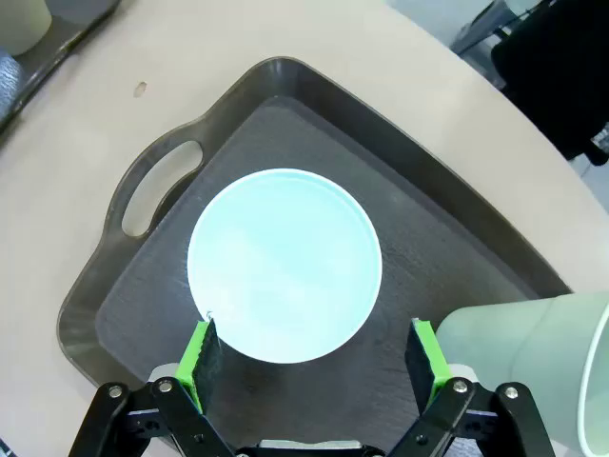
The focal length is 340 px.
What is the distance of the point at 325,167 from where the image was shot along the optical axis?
0.265 metres

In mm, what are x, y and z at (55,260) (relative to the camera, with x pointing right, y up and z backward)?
(-205, -18, -229)

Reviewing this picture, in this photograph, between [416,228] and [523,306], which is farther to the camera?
[416,228]

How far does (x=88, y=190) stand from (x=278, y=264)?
17.6cm

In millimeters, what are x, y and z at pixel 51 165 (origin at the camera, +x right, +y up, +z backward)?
(-222, 64, -238)

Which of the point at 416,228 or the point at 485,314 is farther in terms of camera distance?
the point at 416,228

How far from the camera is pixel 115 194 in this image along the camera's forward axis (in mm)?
208

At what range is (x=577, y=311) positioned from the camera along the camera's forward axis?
0.404 ft

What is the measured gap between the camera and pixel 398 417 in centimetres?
24.3

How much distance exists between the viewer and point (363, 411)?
24.0 centimetres

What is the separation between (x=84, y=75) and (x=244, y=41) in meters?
0.158

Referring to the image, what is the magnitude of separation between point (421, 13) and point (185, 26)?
1.524 meters

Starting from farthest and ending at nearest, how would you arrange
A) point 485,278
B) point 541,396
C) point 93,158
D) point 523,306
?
point 485,278
point 93,158
point 523,306
point 541,396

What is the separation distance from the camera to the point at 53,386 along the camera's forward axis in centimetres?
21.3

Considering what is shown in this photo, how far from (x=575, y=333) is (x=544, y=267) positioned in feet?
0.578

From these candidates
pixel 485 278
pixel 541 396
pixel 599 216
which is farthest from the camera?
pixel 599 216

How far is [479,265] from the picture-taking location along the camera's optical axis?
0.890ft

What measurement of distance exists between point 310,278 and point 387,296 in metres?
0.086

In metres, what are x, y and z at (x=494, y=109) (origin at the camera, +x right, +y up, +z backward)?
(0.197, 0.137, -0.310)

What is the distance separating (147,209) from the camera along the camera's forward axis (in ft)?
0.803

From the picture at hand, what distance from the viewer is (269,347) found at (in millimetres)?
187

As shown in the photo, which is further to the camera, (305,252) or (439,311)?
(439,311)

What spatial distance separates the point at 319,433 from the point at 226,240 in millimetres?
162
